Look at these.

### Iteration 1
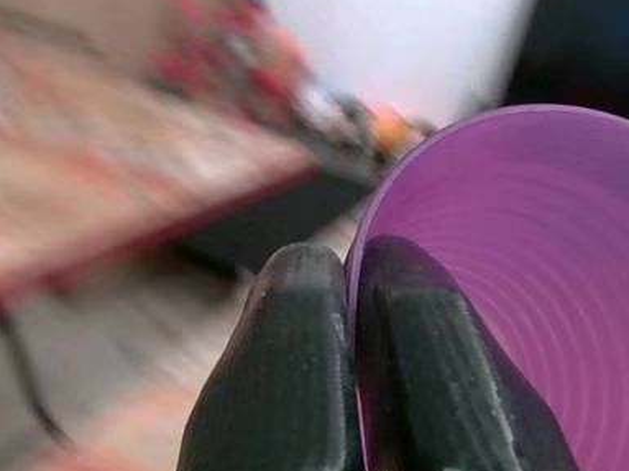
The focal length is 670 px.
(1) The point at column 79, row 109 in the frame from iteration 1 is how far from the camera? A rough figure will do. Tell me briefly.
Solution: 95 centimeters or so.

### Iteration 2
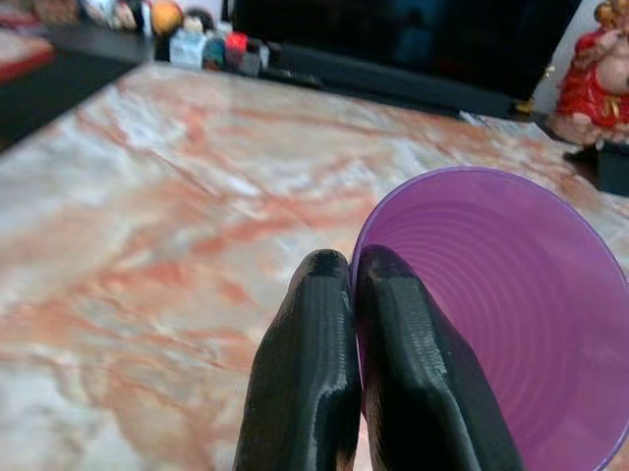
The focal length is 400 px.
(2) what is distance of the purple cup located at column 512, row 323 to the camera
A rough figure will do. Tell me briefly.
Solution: 13 centimeters or so.
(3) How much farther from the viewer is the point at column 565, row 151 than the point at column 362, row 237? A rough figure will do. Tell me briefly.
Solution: Depth difference is 62 centimeters.
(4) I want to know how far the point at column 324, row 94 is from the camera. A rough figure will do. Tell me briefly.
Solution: It's 72 centimeters away.
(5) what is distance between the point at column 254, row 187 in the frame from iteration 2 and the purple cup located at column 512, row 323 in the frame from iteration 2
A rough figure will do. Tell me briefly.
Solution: Straight line: 34 centimeters.
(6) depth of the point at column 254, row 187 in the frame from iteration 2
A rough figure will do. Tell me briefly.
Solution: 43 centimeters or so.

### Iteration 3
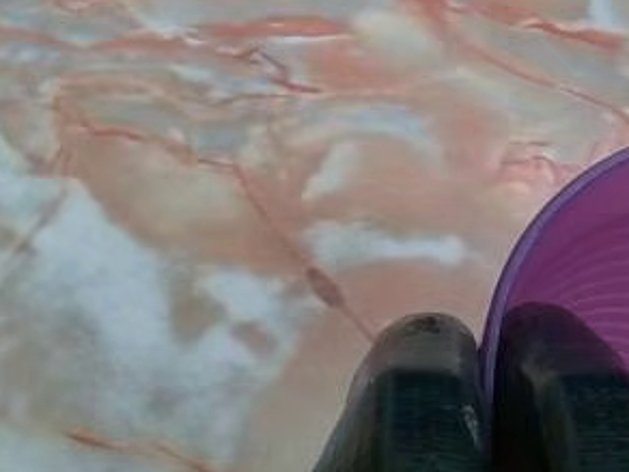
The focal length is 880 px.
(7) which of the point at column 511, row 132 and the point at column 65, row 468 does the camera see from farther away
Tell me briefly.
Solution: The point at column 511, row 132, it's more distant.
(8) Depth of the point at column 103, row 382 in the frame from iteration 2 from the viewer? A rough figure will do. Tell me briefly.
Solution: Somewhere near 23 centimeters.
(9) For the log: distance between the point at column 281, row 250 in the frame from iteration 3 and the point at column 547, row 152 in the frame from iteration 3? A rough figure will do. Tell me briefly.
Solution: About 8 centimeters, straight-line.
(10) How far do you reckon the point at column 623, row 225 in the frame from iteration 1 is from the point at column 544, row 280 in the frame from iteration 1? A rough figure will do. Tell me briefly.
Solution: Looks like 2 centimeters.
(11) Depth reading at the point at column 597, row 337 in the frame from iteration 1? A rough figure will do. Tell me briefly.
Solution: That's 13 centimeters.
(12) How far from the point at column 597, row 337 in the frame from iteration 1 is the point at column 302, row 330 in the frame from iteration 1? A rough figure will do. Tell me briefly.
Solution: Approximately 9 centimeters.
